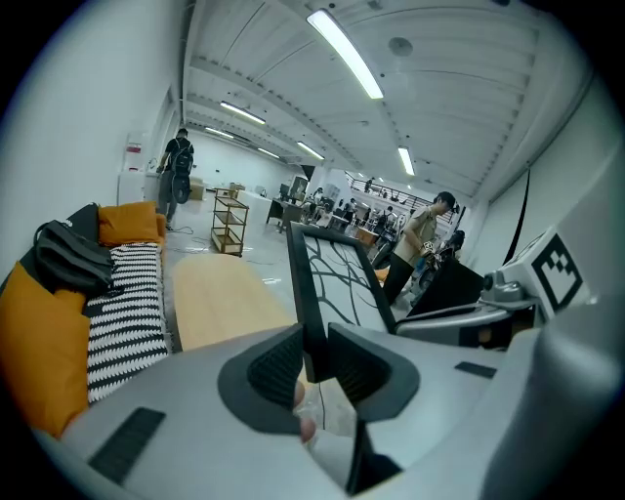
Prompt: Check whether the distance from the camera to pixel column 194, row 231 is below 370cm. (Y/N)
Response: Y

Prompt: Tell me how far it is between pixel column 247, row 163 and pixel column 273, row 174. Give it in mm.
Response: 1084

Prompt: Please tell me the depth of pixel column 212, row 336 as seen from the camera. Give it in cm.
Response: 43.5

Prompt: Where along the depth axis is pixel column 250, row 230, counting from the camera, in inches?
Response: 114.5

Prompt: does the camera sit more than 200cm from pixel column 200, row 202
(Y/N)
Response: Y

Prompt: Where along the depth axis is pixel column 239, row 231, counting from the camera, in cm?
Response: 265.8

